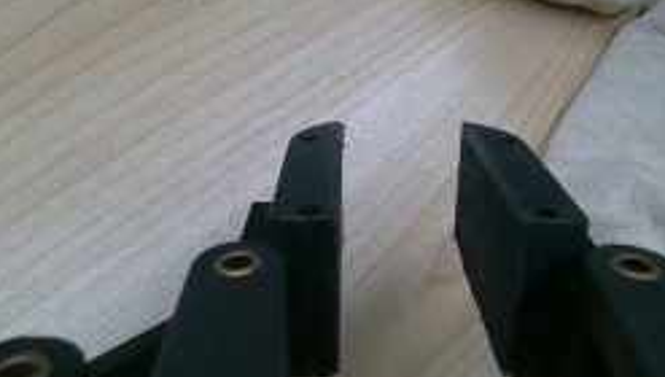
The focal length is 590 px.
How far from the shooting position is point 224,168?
14.5 cm

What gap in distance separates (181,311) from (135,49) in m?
0.116

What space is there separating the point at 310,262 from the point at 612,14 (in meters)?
0.145

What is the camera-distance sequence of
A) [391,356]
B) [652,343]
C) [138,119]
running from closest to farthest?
1. [652,343]
2. [391,356]
3. [138,119]

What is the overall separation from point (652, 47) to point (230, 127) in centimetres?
12.0

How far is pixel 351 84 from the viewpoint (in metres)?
0.158

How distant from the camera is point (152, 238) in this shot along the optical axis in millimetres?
136

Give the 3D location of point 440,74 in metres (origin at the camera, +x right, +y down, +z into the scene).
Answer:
(0.030, -0.032, 0.160)

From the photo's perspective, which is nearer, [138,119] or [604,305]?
[604,305]

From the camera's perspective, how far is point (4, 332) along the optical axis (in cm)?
12.6

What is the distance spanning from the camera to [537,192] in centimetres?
8.0

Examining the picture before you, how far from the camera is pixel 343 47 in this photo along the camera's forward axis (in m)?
0.163

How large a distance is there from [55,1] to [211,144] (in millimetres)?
69

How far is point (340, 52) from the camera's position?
6.39 inches

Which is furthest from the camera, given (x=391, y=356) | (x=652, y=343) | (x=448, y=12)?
(x=448, y=12)

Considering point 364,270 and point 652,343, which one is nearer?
point 652,343

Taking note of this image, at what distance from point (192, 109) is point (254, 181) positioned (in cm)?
2.7

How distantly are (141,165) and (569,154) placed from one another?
108mm

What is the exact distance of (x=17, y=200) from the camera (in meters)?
0.139

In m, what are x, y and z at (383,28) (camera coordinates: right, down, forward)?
(0.015, -0.047, 0.167)

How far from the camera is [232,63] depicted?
0.522 feet

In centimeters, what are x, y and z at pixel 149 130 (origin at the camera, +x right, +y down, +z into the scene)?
(-4.6, -1.5, 14.9)

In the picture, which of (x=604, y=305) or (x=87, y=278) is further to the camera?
(x=87, y=278)
